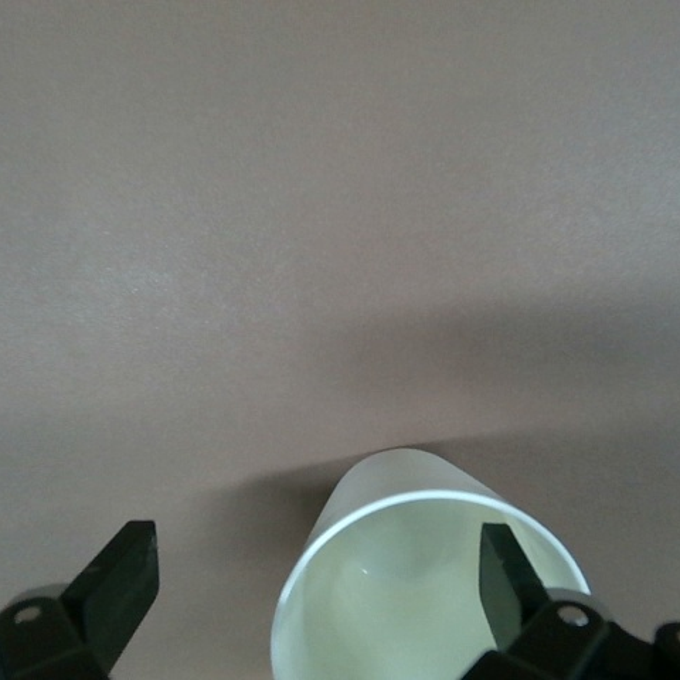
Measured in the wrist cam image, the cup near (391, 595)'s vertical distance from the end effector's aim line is 0.03 m down.
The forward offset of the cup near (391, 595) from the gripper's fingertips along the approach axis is 0.04 m.
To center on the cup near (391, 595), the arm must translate right.
